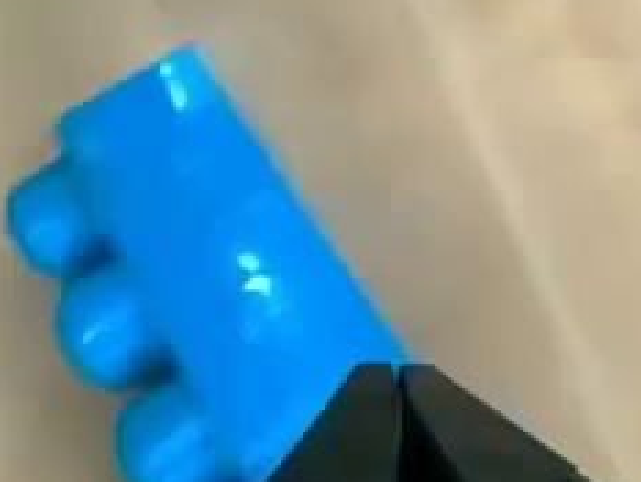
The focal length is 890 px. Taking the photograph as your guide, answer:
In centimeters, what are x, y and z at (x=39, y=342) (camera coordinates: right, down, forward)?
(-6.8, 2.5, 21.7)

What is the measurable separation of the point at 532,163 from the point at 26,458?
138 millimetres

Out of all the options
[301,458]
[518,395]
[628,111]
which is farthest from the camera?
[628,111]

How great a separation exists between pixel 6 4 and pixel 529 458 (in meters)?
0.244

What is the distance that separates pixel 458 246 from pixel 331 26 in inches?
3.03

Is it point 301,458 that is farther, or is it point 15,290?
point 15,290

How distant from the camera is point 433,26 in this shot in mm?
243

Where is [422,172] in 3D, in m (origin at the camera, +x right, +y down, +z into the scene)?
(0.025, -0.017, 0.222)

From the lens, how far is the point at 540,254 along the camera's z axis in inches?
8.15

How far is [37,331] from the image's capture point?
0.718 feet

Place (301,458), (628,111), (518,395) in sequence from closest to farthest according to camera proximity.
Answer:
(301,458), (518,395), (628,111)

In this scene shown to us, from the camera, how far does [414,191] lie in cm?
22.0

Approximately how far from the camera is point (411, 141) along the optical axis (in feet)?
0.744

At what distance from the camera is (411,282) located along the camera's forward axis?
20.9 cm

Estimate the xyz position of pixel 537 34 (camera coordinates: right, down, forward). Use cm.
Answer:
(5.7, -5.4, 23.6)

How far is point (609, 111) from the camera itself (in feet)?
0.727

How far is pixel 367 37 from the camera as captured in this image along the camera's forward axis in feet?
0.803

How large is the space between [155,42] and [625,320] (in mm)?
149

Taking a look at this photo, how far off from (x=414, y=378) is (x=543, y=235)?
0.117 m

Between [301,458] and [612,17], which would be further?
[612,17]

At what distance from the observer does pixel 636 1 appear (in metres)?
0.235

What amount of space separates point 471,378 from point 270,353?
0.054 metres

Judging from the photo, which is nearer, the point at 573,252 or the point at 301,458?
the point at 301,458
